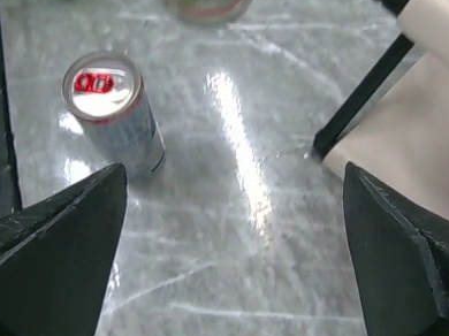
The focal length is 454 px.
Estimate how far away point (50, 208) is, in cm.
10.3
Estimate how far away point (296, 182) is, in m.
0.412
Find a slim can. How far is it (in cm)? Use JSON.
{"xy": [113, 113], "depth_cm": 29.0}
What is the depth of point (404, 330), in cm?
8.7
